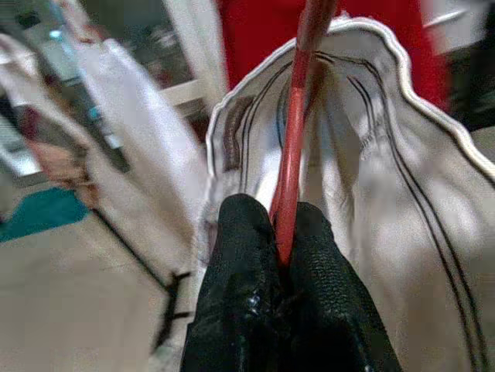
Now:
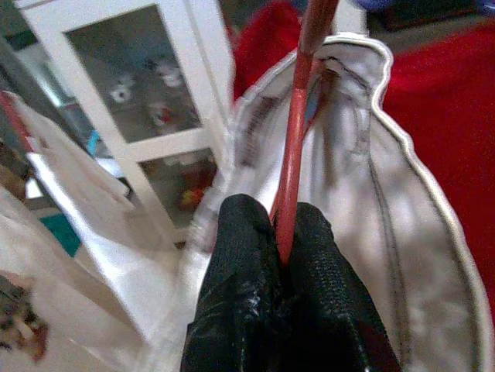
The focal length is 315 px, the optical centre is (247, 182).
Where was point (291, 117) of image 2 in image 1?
on the gripper
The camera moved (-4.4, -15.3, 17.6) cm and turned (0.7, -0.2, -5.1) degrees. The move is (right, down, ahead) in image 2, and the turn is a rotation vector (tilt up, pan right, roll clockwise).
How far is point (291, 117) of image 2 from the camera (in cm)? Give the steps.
In image 1: it moves with the camera, so can't triangulate
Depth by eye ≈ 8.2 cm
